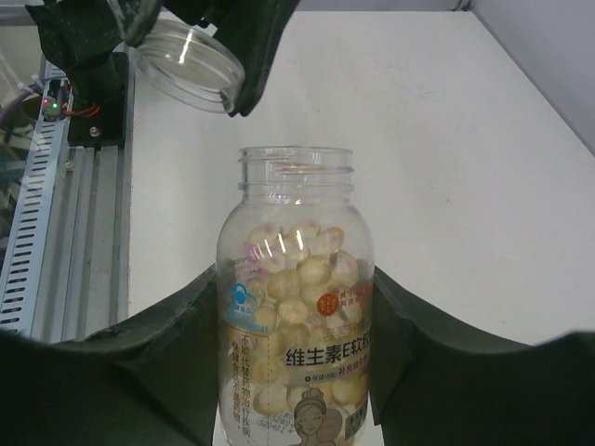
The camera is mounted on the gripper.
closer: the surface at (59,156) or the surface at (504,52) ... surface at (59,156)
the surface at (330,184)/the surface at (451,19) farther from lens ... surface at (451,19)
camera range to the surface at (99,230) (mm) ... 417
